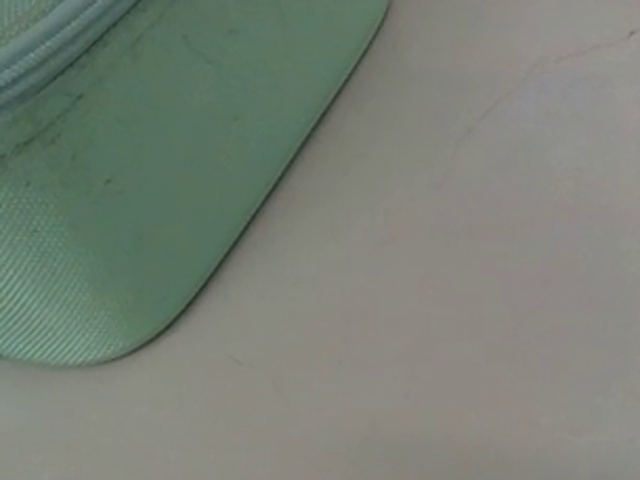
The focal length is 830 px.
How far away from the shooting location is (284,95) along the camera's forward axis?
0.920 ft

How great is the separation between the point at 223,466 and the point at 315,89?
0.465 ft

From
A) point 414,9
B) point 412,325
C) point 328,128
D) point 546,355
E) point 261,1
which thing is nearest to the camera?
point 546,355

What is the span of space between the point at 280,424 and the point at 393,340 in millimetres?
37

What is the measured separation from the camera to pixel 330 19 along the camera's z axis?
30.2cm

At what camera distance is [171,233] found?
24.2cm

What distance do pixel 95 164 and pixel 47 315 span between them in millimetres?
45

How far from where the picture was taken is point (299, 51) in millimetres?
286

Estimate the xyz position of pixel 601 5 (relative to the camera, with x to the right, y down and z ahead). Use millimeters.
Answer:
(106, -89, 307)

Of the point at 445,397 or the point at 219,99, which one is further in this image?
the point at 219,99

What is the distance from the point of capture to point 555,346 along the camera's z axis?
20.3cm

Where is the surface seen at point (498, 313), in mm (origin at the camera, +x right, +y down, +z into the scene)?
(48, 20, 217)

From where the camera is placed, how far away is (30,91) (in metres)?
0.202

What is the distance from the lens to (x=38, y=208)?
212 millimetres

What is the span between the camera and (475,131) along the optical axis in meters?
0.275

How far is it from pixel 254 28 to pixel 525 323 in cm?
12.5

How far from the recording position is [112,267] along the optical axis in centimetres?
23.0

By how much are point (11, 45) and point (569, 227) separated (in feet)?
0.487

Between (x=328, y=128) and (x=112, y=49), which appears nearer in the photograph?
(x=112, y=49)

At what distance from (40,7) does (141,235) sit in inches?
2.40

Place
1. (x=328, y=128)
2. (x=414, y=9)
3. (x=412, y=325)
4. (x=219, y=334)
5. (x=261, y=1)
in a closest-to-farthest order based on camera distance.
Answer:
(x=412, y=325)
(x=219, y=334)
(x=261, y=1)
(x=328, y=128)
(x=414, y=9)

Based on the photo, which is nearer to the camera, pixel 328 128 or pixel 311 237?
pixel 311 237

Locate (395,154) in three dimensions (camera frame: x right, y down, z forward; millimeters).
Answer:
(26, -29, 279)
